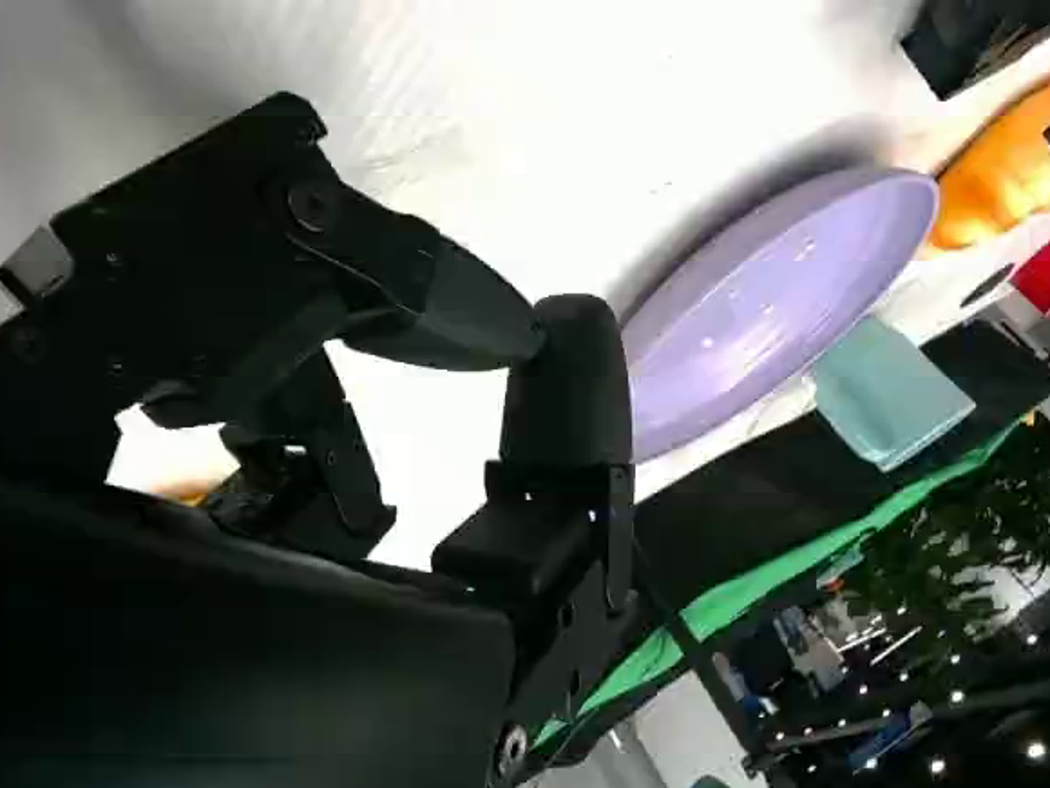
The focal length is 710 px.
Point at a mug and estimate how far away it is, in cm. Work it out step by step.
Location: (887, 392)
Endpoints: (842, 438), (924, 356)
Apparent size = √((924 − 842)² + (438 − 356)²) = 116 px
Real size ≈ 8.4 cm
Distance = focal length × real size / apparent size = 710 × 8.4 / 116 = 51.4 cm
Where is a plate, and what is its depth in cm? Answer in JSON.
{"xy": [779, 299], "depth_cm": 37.2}
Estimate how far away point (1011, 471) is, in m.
3.584
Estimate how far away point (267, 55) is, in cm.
12.9
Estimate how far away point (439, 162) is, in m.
0.172
